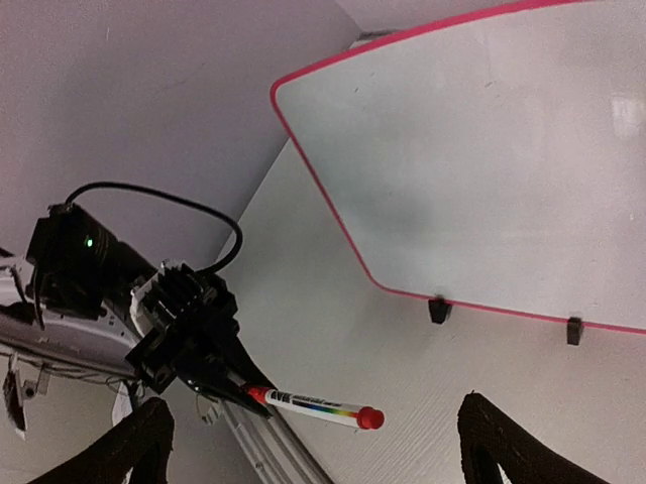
Say the depth of the spot at pixel column 158, row 160. Tell me briefly.
Answer: It's about 648 mm away.
Say the depth of the spot at pixel column 396, row 448. Tell me briefly.
Answer: It's about 356 mm away.
Say the depth of the spot at pixel column 336, row 336. Tell me briefly.
Answer: It's about 479 mm away.
